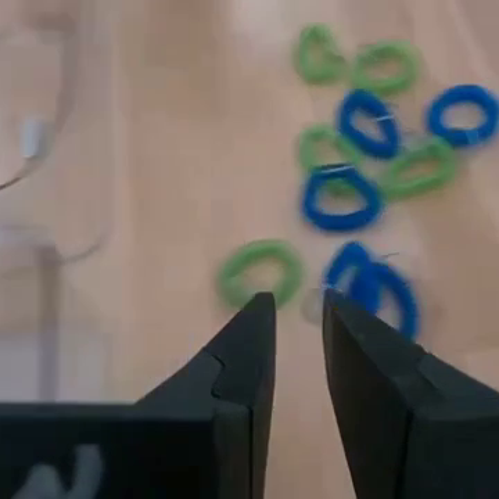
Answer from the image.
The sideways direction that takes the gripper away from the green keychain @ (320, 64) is left.
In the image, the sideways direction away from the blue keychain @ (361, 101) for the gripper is left.
